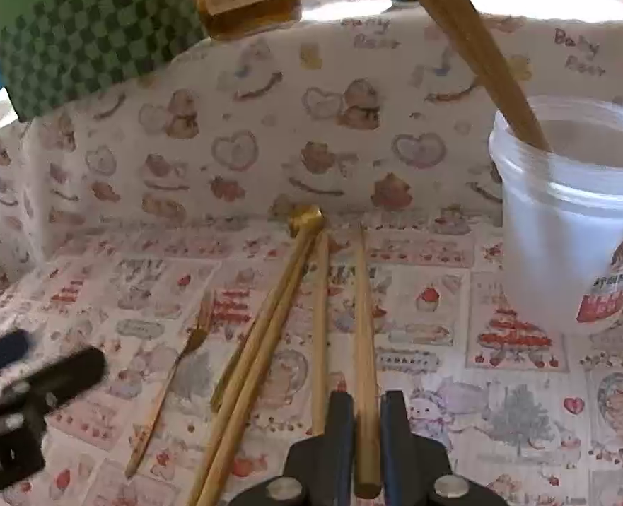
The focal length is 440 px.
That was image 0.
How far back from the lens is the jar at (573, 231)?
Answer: 6.2 inches.
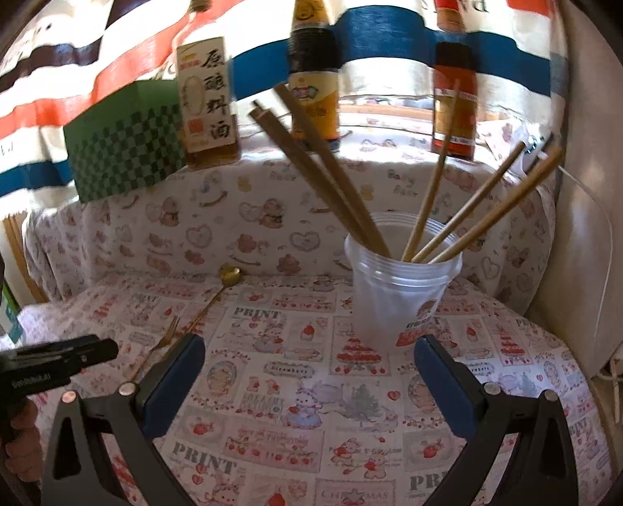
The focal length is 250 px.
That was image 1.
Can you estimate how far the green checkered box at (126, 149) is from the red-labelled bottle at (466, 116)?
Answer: 15.9 inches.
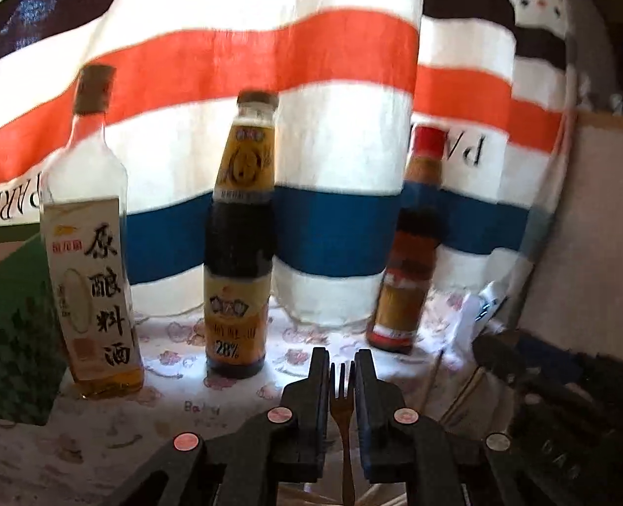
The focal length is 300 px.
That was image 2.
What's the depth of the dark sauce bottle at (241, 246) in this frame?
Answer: 8.9 inches.
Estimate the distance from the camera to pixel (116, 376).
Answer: 7.7 inches.
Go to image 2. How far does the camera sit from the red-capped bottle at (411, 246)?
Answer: 11.9 inches.
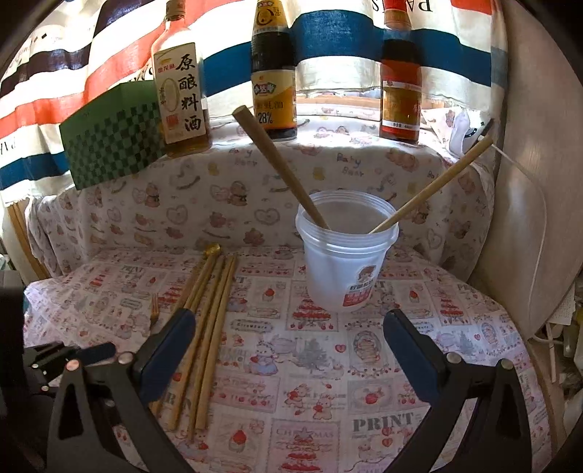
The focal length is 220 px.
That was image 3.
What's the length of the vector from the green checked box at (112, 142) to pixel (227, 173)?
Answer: 7.0 inches.
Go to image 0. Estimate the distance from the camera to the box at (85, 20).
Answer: 9.7 inches.
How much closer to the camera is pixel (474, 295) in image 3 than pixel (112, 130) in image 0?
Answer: 3.8 inches.
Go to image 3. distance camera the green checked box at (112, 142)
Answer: 8.1 inches.
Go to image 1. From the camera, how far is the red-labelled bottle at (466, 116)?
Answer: 8.8 inches.
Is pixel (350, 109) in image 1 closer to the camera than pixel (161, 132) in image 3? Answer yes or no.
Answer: No.
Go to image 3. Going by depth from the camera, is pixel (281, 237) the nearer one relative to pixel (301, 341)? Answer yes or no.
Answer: No.
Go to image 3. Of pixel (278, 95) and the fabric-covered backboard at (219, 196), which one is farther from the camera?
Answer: The fabric-covered backboard at (219, 196).
